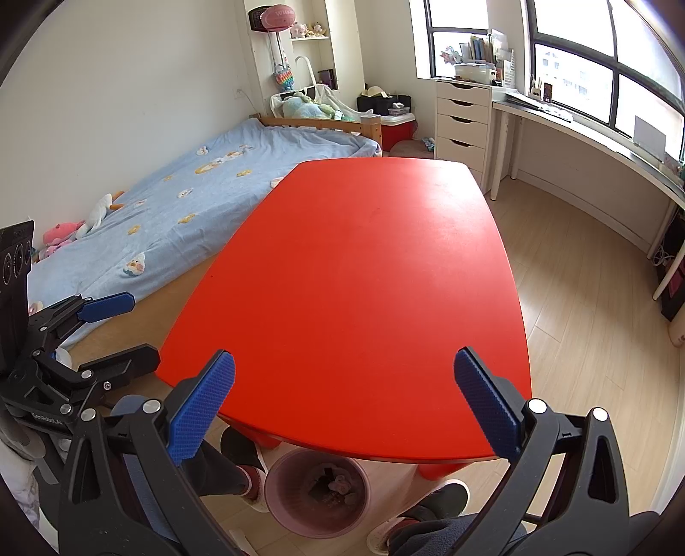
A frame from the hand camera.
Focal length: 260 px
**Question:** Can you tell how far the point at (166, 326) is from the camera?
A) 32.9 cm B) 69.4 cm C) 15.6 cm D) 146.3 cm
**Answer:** B)

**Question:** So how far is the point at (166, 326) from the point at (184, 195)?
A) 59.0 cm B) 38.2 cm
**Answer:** A)

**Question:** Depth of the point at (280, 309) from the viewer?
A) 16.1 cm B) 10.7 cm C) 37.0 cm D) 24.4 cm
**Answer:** C)

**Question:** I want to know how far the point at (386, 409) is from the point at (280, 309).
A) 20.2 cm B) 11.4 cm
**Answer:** A)

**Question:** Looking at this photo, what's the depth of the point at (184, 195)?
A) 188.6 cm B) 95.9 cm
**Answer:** B)

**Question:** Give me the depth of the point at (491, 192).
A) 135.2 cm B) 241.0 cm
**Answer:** A)

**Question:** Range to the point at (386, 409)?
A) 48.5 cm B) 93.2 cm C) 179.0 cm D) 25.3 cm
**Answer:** D)

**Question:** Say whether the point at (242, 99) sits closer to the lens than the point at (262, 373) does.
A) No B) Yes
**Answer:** A)

